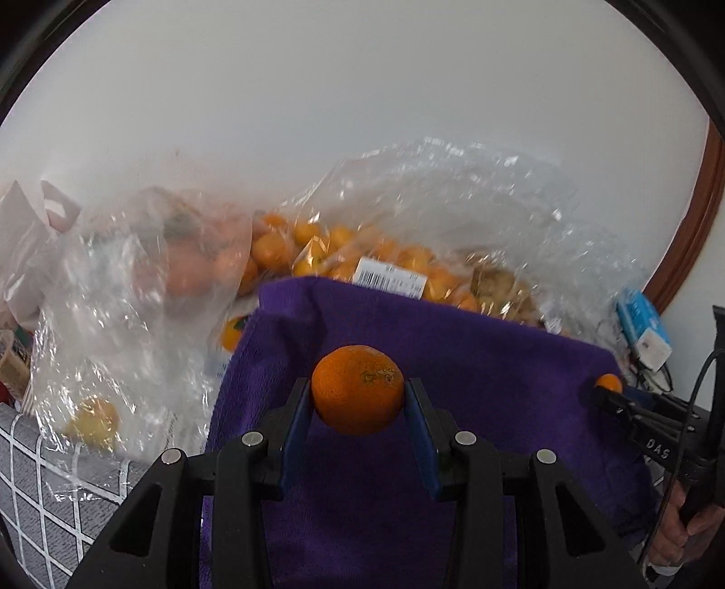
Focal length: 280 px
Operator: Estimate depth: the purple cloth seen at (453, 362). If something is missing from the image, reply none.
Robot: About 20.8 centimeters from the camera.
Operator: How far does the point at (346, 288) lie from the point of view of this shot?
Robot: About 20.1 centimeters.
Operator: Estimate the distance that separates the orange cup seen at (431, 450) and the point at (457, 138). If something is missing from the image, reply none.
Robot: none
